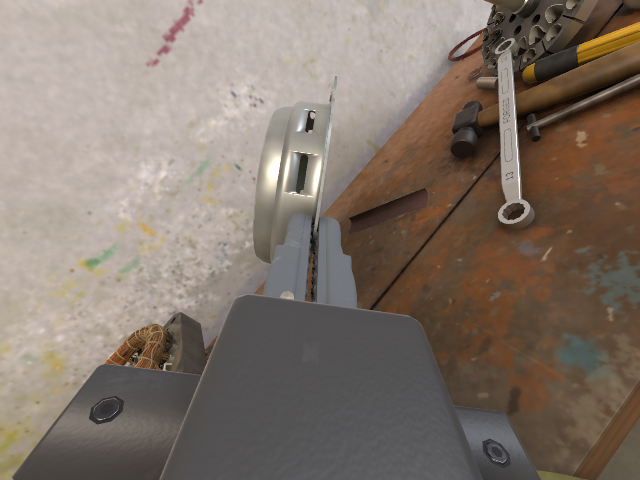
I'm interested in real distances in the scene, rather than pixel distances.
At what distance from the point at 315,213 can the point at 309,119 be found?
0.101m

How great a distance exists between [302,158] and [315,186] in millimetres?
111

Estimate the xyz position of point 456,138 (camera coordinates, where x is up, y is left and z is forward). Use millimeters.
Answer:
(96, -129, 296)

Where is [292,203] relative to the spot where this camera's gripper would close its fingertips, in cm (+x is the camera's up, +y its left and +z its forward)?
(1.4, 1.1, -0.4)

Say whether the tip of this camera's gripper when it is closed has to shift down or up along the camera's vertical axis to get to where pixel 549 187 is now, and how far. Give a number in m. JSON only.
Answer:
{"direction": "up", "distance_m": 0.032}

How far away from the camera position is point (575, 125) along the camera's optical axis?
242 millimetres

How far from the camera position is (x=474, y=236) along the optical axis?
0.239 m

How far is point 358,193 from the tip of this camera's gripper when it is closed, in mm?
248

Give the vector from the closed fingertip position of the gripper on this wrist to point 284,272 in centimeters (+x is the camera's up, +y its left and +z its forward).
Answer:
(-1.7, 0.9, -5.6)

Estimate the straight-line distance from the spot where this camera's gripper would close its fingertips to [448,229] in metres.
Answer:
0.144

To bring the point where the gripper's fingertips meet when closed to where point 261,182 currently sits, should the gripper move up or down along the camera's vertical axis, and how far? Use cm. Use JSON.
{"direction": "up", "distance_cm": 2.5}

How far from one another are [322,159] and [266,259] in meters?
0.075

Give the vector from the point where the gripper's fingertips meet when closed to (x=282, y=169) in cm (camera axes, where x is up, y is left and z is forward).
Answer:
(3.1, 1.6, -0.5)

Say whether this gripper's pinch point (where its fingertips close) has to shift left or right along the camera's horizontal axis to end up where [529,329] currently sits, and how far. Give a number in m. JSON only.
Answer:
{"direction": "right", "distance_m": 0.119}

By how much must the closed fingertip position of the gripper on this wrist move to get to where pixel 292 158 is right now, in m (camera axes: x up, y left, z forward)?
(0.037, 0.011, -0.005)

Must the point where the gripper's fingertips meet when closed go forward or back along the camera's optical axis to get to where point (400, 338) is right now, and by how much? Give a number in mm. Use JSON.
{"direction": "back", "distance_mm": 122}

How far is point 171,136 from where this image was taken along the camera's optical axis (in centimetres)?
37.0

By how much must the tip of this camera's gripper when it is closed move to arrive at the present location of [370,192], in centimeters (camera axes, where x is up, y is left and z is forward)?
(5.3, -6.6, 21.8)

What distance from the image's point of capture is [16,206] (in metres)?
0.328

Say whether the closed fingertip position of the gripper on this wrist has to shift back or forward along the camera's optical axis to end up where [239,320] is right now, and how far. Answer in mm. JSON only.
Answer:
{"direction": "back", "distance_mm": 124}
